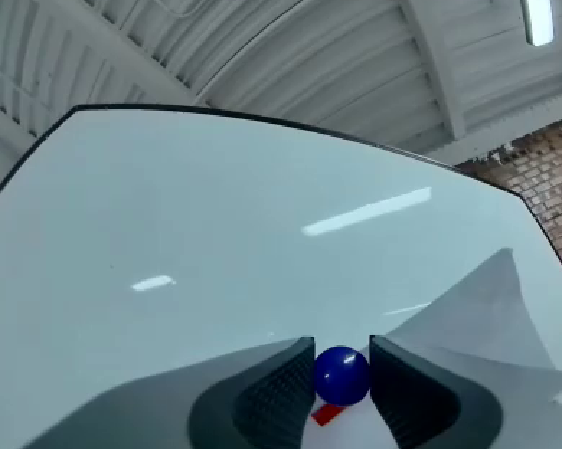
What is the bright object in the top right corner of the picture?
A ceiling light.
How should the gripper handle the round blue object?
Hold it steady so it doesn't roll away.
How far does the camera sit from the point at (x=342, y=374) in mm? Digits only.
91
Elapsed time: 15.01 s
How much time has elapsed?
15.01 s
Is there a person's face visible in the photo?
No, there isn't.
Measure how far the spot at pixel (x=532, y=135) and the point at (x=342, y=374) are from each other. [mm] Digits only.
1913
